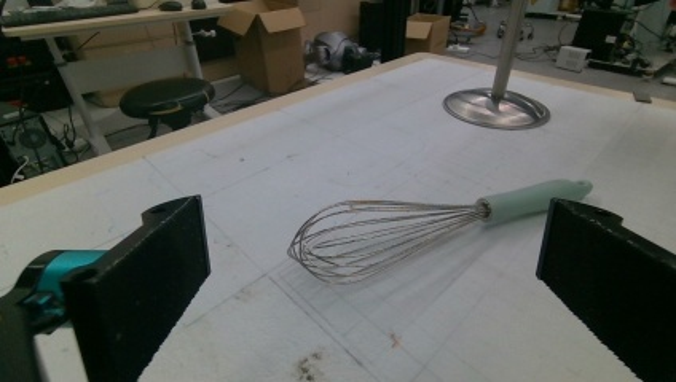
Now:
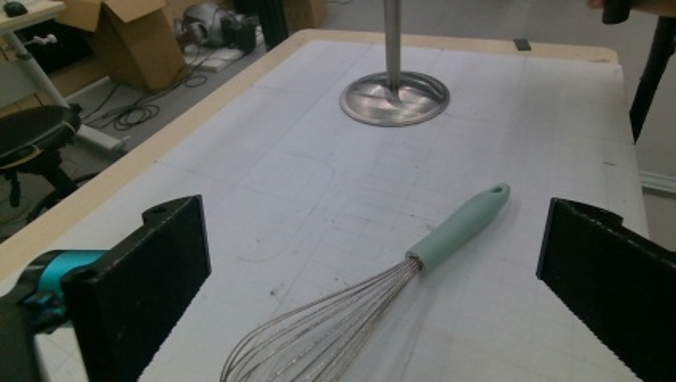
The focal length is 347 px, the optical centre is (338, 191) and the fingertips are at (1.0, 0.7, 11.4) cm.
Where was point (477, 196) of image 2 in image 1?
[559, 180]
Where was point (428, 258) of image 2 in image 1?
[497, 207]
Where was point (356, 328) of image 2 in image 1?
[416, 235]
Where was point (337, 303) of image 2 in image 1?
[407, 209]
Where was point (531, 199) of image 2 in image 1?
[613, 203]
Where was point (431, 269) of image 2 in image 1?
[496, 223]
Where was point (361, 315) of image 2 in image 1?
[423, 228]
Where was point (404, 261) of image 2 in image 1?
[474, 205]
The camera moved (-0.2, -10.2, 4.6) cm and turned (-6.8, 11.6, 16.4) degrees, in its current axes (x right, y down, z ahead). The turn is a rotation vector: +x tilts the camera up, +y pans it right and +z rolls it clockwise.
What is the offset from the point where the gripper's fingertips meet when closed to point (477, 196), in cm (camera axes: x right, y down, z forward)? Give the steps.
Match in image 1: (559, 180)
Lens distortion: small
Corrected for the turn = (559, 180) rotated by (6.8, -11.6, -16.4) degrees = (458, 94)
Shift in y = 94 - 196 = -102 px
Pixels from centre = 94 - 191 = -97 px
Depth = (focal length * move down - pixels from centre * move ahead) / shift = (347 * (-10.2) - (-97) * 4.6) / (-102) = (-3539.4 - (-446.2)) / (-102) = -3093.2 / (-102) = 30.3 cm
Right of the camera = (x - centre x) * depth / focal length = (477 - 338) * 30.3 / 347 = 12.1 cm
Down from the camera = (y - centre y) * depth / focal length = (196 - 191) * 30.3 / 347 = 0.4 cm
From the fingertips = (right, down, depth) - fingertips = (12.1, 0.4, 30.3) - (1.0, 0.7, 11.4) = (11.1, -0.3, 18.9) cm
Would the fingertips close on that exact spot? no
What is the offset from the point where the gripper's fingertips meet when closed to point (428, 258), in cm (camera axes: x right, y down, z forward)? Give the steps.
Match in image 1: (497, 207)
Lens distortion: small
Corrected for the turn = (497, 207) rotated by (6.8, -11.6, -16.4) degrees = (412, 133)
Shift in y = 133 - 258 = -125 px
Pixels from centre = 133 - 191 = -58 px
Depth = (focal length * move down - pixels from centre * move ahead) / shift = (347 * (-10.2) - (-58) * 4.6) / (-125) = (-3539.4 - (-266.8)) / (-125) = -3272.6 / (-125) = 26.2 cm
Right of the camera = (x - centre x) * depth / focal length = (428 - 338) * 26.2 / 347 = 6.8 cm
Down from the camera = (y - centre y) * depth / focal length = (258 - 191) * 26.2 / 347 = 5.1 cm
From the fingertips = (right, down, depth) - fingertips = (6.8, 5.1, 26.2) - (1.0, 0.7, 11.4) = (5.8, 4.4, 14.8) cm
Would the fingertips close on that exact spot? no
